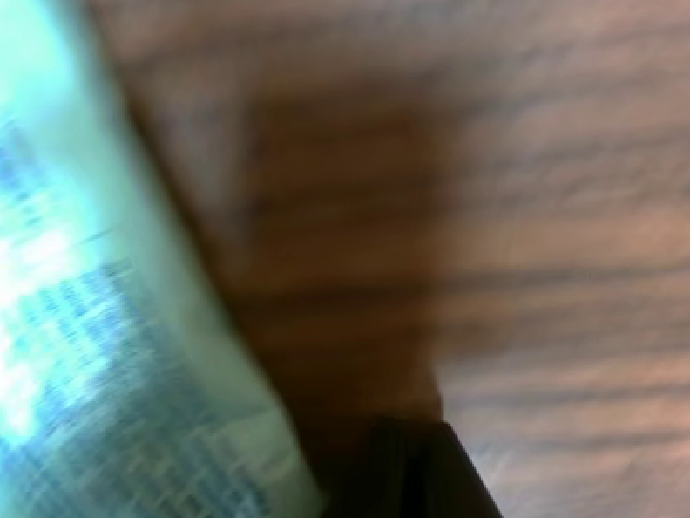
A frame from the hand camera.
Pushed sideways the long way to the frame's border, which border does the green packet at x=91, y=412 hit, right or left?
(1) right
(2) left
1
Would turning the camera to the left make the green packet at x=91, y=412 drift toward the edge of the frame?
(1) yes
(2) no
2
